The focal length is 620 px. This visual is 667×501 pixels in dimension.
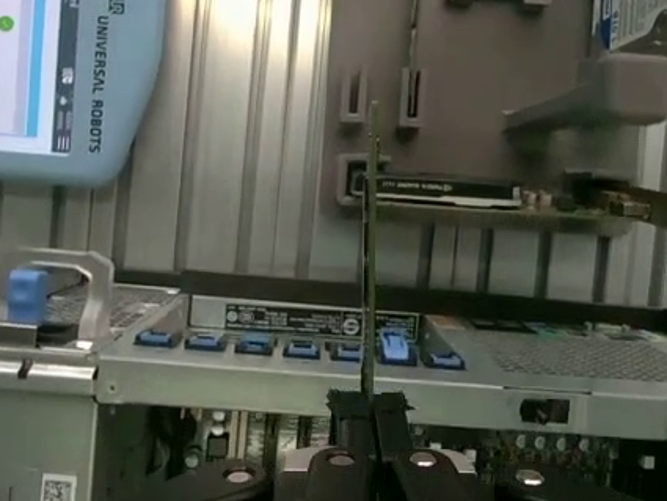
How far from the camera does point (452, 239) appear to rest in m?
0.409

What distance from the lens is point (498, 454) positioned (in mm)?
399

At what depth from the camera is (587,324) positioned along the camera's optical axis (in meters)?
0.389

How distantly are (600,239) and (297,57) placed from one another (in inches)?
9.27

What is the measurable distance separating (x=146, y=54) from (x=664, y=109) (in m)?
0.275

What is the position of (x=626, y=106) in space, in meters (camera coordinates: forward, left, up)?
(0.260, -0.126, 0.062)

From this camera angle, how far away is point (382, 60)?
38.8cm

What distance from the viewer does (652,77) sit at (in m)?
0.259

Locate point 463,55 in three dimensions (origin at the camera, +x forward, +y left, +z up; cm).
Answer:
(39.1, -8.4, 12.6)

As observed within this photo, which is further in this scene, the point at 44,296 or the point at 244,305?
the point at 244,305

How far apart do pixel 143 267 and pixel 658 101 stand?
1.008ft

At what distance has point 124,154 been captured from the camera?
1.209 feet

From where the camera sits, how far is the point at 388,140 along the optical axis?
1.281 ft

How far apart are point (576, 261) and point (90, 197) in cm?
32.3

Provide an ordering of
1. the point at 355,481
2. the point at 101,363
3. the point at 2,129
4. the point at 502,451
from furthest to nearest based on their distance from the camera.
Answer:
the point at 502,451 → the point at 2,129 → the point at 101,363 → the point at 355,481

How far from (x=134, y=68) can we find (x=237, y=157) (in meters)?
0.083

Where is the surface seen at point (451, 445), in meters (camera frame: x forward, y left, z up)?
(0.391, -0.074, -0.121)

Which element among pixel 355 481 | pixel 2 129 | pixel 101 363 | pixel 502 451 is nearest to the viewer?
pixel 355 481

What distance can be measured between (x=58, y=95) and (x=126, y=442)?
0.674 ft

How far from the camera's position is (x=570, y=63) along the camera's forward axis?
39.5 cm

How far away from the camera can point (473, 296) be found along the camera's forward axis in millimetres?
397

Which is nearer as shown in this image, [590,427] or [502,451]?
[590,427]

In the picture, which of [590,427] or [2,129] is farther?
[2,129]
